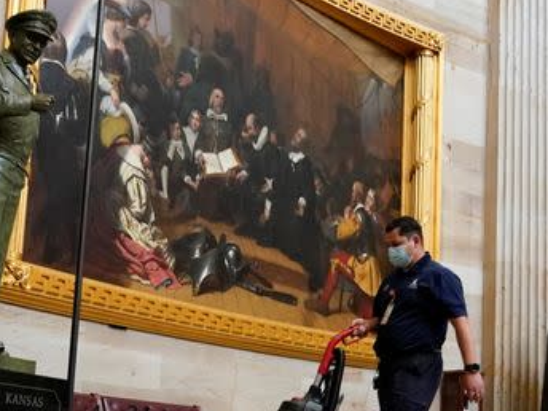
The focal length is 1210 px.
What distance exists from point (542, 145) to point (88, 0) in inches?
249

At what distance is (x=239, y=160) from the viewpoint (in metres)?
11.1

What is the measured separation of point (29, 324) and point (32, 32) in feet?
8.25

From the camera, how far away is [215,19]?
11.1 metres

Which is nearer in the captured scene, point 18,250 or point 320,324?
point 18,250

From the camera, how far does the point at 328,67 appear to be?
1237 centimetres

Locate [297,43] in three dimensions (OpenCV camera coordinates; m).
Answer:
(0.23, -1.59, 12.00)

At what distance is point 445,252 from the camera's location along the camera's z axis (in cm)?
1325

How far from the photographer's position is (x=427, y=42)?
13245 mm

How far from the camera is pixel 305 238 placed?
11.7 m

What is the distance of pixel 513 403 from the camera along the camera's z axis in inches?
517

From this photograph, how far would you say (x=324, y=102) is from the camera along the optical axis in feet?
40.2

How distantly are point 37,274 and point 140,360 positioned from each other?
149cm

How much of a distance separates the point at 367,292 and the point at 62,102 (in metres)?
4.28

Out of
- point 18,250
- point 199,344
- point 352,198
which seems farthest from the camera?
point 352,198

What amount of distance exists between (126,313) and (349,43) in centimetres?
442

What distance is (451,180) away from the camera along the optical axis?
13.5m

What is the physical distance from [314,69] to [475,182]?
266 cm

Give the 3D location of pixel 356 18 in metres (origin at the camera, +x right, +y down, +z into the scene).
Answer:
(0.85, -1.94, 12.55)

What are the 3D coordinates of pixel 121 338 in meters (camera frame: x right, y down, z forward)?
(-1.20, 1.05, 9.75)

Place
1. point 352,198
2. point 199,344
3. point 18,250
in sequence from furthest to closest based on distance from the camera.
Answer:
point 352,198 > point 199,344 > point 18,250

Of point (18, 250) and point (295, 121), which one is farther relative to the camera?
point (295, 121)

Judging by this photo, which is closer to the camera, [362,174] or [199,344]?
[199,344]
